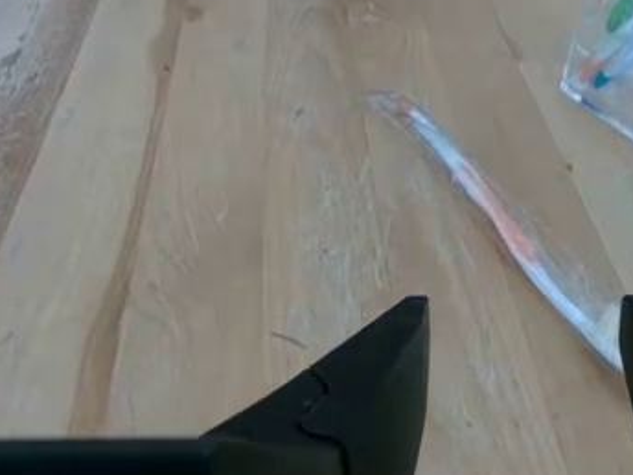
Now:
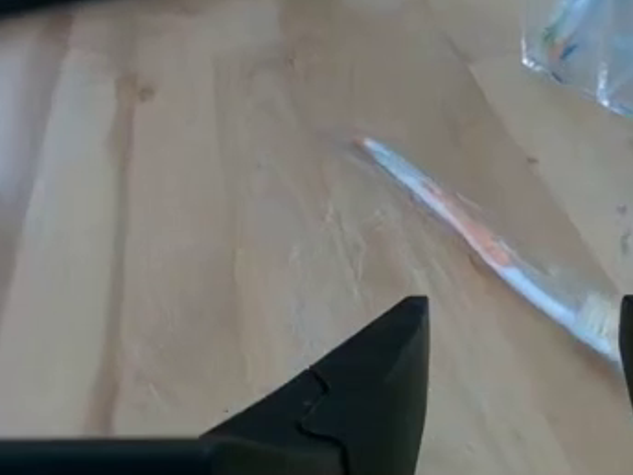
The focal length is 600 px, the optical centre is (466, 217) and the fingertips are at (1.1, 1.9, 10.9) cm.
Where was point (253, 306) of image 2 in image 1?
[278, 244]
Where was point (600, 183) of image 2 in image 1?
[630, 203]
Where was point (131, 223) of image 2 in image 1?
[165, 135]
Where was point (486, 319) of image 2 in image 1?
[503, 306]
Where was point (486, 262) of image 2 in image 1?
[512, 253]
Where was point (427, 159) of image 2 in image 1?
[469, 141]
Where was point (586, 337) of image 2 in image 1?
[599, 346]
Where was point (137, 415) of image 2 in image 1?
[147, 323]
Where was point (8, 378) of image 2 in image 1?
[16, 261]
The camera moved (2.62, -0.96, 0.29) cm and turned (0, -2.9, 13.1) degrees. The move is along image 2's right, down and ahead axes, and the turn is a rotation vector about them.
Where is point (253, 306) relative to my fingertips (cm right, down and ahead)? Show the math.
Same point in image 1: (278, 244)
Lens distortion: small
Corrected for the turn = (278, 244) rotated by (0, 2.9, -13.1) degrees = (321, 282)
Parallax in x = 321 - 253 = 68 px
Pixels from centre = 321 - 466 = -145 px
Depth = (focal length * move right - pixels from centre * move ahead) / parallax = (600 * 2.62 - (-145) * 0.29) / 68 = (1572 - (-42.05)) / 68 = 1614.05 / 68 = 23.7 cm
Right of the camera = (x - centre x) * depth / focal length = (253 - 466) * 23.7 / 600 = -8.4 cm
Down from the camera = (y - centre y) * depth / focal length = (306 - 217) * 23.7 / 600 = 3.5 cm
From the fingertips = (right, down, depth) - fingertips = (-8.4, 3.5, 23.7) - (1.1, 1.9, 10.9) = (-9.5, 1.6, 12.8) cm
Would the fingertips close on that exact spot? no
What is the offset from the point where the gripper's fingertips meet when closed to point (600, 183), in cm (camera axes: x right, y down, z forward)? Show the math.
Same point in image 1: (630, 203)
Lens distortion: small
Corrected for the turn = (630, 203) rotated by (0, 2.9, -13.1) degrees = (655, 162)
Parallax in x = 655 - 600 = 55 px
Pixels from centre = 655 - 466 = 189 px
Depth = (focal length * move right - pixels from centre * move ahead) / parallax = (600 * 2.62 - 189 * 0.29) / 55 = (1572 - 54.81) / 55 = 1517.19 / 55 = 27.6 cm
Right of the camera = (x - centre x) * depth / focal length = (600 - 466) * 27.6 / 600 = 6.2 cm
Down from the camera = (y - centre y) * depth / focal length = (183 - 217) * 27.6 / 600 = -1.6 cm
From the fingertips = (right, down, depth) - fingertips = (6.2, -1.6, 27.6) - (1.1, 1.9, 10.9) = (5.1, -3.5, 16.7) cm
Would the fingertips close on that exact spot? no
